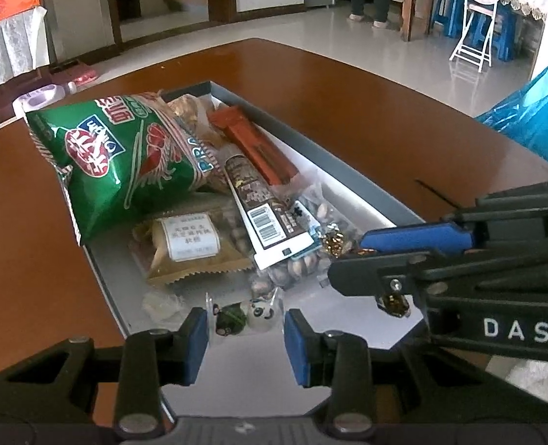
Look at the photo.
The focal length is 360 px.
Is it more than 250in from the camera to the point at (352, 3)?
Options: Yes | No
No
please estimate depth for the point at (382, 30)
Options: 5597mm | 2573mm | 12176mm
2573mm
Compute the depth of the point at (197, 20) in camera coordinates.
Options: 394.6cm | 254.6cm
254.6cm
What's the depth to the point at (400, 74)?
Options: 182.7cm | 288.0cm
182.7cm
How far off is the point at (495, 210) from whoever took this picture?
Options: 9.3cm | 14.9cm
14.9cm
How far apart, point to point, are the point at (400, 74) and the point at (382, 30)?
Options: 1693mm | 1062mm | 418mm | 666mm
1062mm
